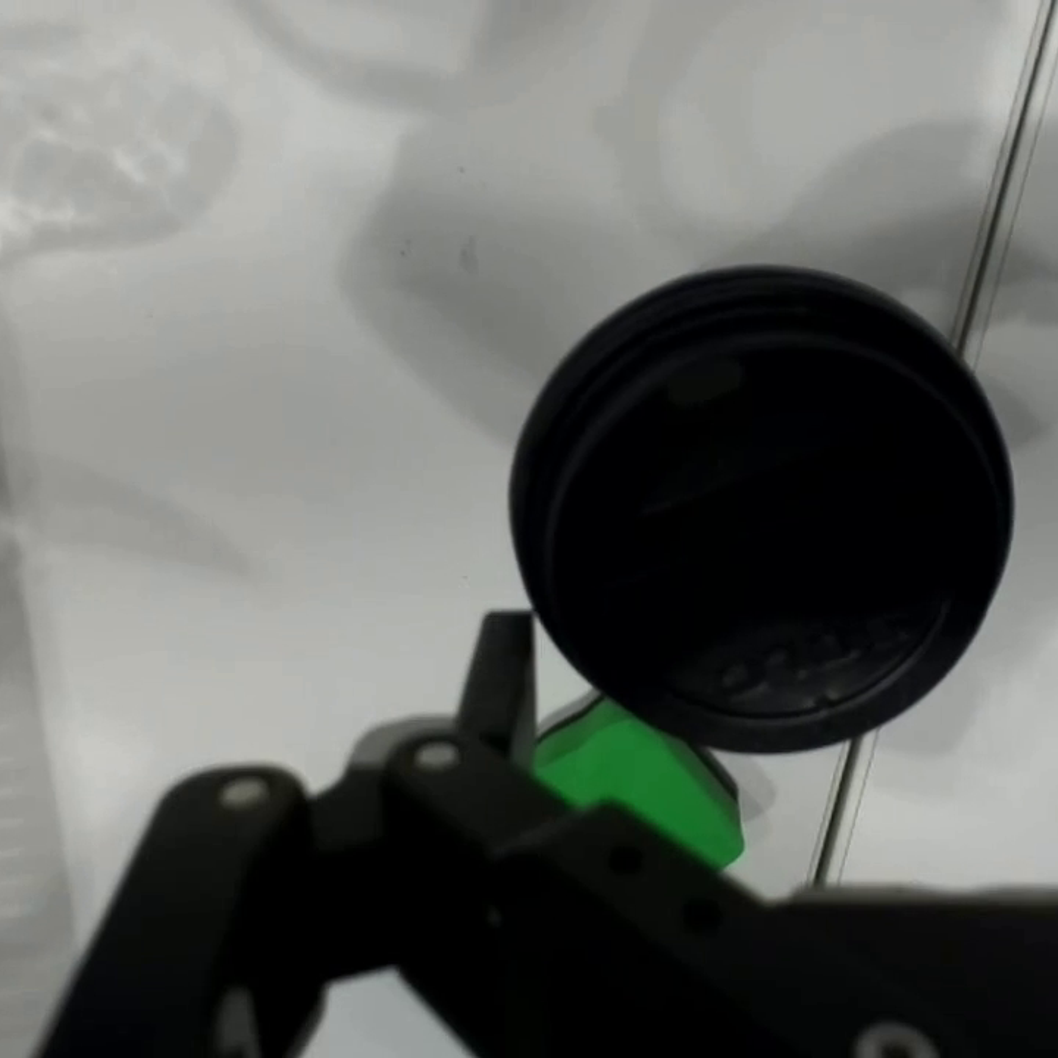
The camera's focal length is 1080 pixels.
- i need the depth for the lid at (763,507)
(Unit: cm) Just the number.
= 16.0
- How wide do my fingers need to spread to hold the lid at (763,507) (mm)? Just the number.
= 76
